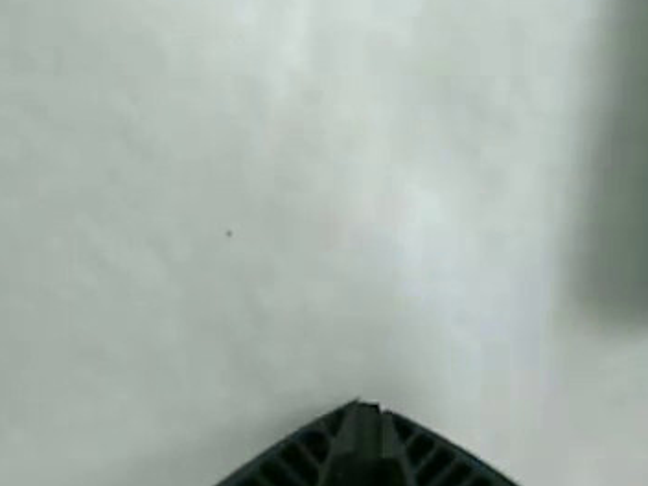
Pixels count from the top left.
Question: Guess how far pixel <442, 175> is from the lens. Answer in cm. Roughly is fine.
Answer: 12

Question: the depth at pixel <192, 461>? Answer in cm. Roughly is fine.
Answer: 13

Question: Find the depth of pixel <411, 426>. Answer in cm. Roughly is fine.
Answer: 11

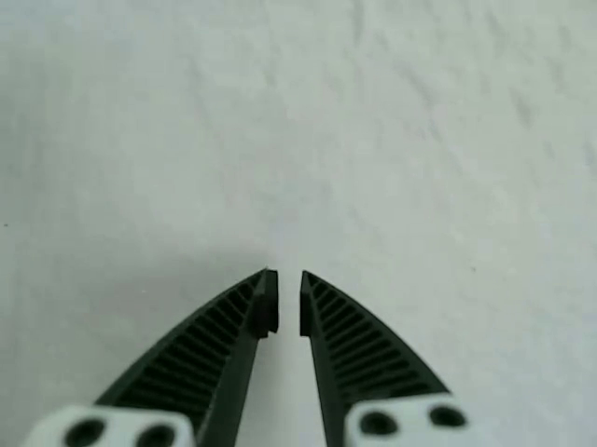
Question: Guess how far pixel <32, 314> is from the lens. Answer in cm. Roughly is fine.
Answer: 14

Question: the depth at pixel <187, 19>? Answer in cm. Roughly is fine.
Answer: 16

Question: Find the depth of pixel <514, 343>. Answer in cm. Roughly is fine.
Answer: 14

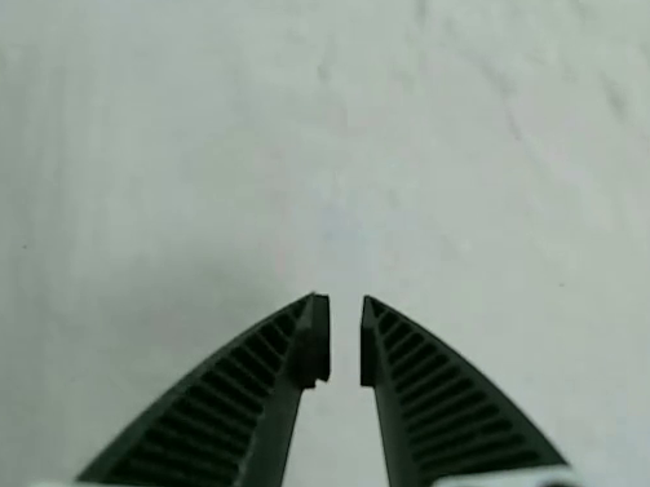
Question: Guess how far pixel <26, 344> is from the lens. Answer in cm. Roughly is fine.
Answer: 18

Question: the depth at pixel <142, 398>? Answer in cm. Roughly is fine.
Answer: 17

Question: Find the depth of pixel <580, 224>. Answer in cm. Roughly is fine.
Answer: 17

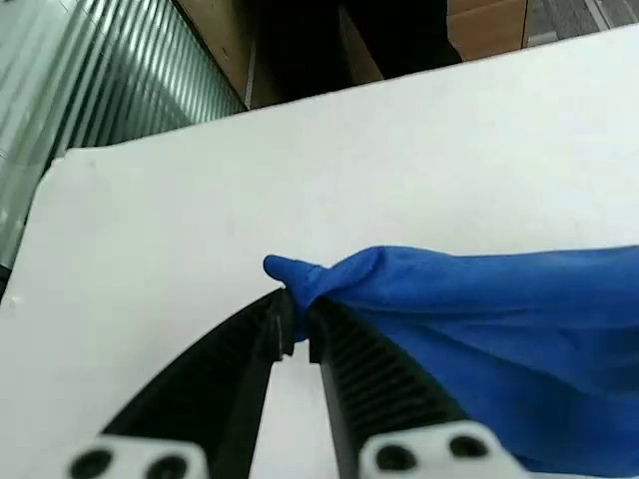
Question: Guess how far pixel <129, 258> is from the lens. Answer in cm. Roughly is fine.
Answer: 52

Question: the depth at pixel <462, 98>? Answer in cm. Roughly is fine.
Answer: 49

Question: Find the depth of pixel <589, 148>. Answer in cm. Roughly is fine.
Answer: 42

